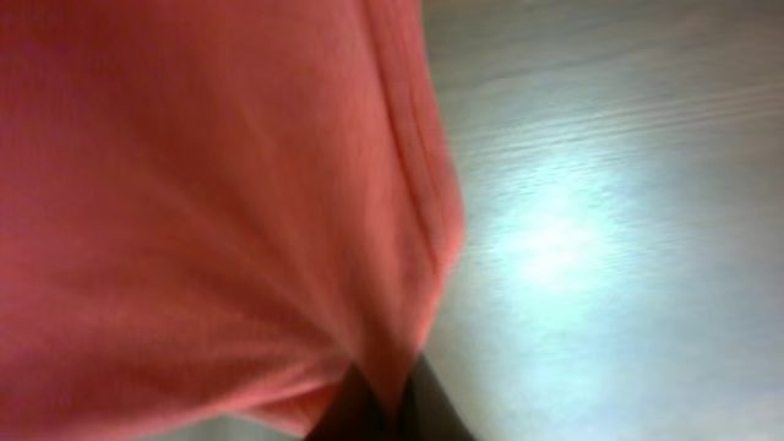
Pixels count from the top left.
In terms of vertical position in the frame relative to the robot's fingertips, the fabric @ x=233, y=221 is further up.
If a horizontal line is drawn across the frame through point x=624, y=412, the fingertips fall above it.
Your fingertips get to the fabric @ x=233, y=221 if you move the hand 57 millimeters to the left, 10 millimeters up and 59 millimeters forward.
